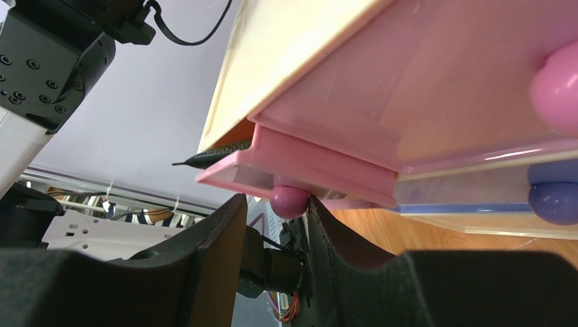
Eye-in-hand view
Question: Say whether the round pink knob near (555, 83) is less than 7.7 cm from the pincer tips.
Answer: no

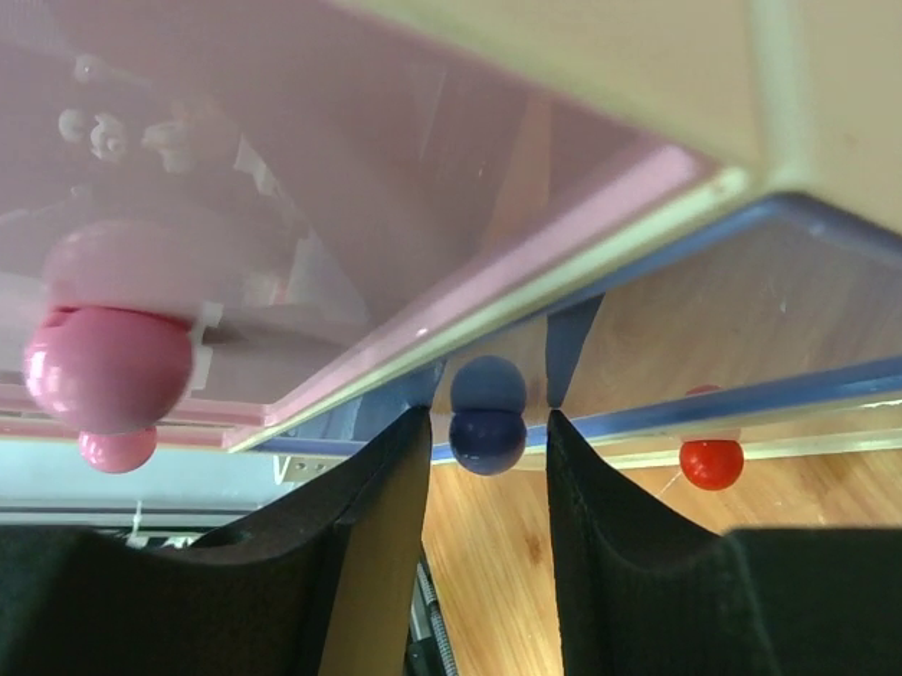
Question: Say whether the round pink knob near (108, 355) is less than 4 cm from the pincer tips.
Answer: no

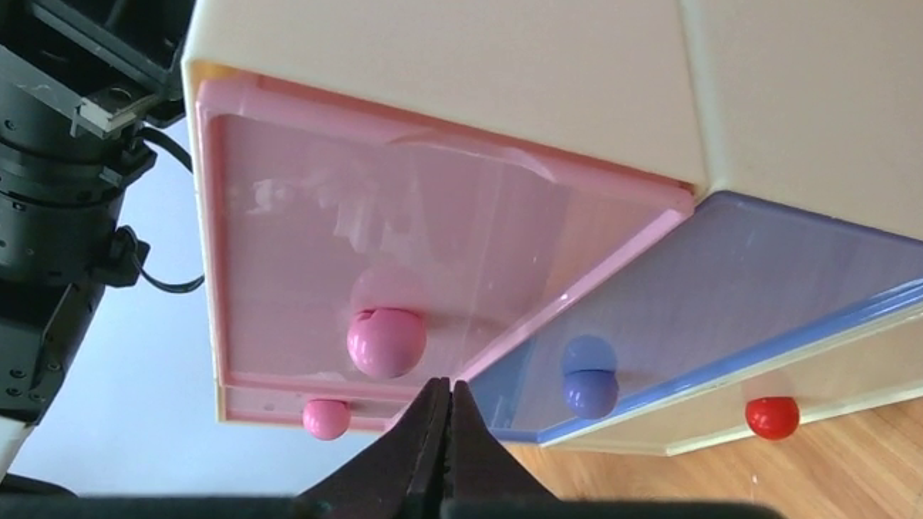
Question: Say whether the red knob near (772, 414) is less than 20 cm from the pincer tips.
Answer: yes

